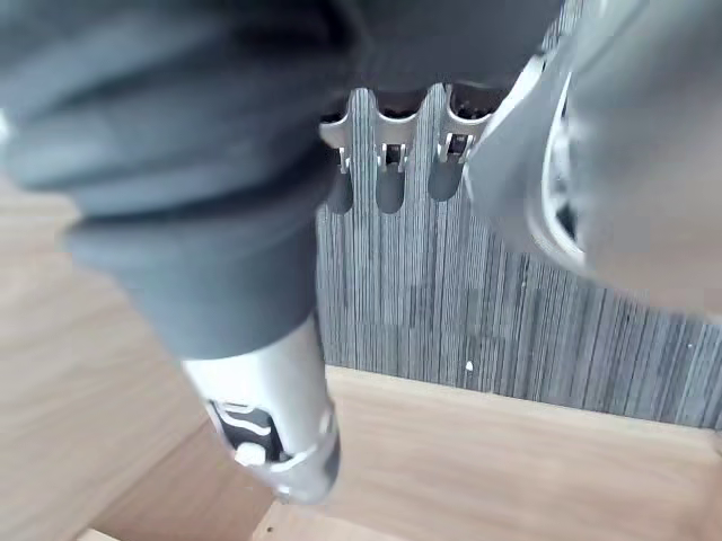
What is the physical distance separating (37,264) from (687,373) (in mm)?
927

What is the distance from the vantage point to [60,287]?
1.347ft

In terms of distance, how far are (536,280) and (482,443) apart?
0.310m

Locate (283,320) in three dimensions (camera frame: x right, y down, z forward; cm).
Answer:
(-1.2, 0.6, 6.1)

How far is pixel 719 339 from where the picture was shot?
0.513 m

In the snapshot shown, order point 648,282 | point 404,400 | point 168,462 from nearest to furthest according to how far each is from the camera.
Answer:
1. point 648,282
2. point 168,462
3. point 404,400

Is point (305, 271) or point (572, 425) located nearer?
point (305, 271)

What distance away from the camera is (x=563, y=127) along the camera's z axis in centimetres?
14.2

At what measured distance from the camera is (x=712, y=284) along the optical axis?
0.118m

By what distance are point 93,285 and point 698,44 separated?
0.558m

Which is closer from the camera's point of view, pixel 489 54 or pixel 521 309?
pixel 489 54

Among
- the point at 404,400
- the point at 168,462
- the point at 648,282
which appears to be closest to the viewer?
the point at 648,282

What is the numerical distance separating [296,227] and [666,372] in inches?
28.96

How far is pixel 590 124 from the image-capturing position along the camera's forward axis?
0.121 m

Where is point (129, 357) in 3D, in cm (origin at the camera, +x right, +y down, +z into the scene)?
(-31.0, 10.3, 48.2)

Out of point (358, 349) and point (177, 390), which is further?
point (358, 349)

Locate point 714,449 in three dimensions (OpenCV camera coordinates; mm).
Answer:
(559, 252, 505)

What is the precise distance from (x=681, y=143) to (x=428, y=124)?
1.737ft

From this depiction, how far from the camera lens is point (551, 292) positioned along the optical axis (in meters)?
0.577

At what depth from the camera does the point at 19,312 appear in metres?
0.373

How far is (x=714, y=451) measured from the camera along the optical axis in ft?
1.655

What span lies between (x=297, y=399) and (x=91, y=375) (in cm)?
49.6

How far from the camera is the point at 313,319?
6.8 centimetres
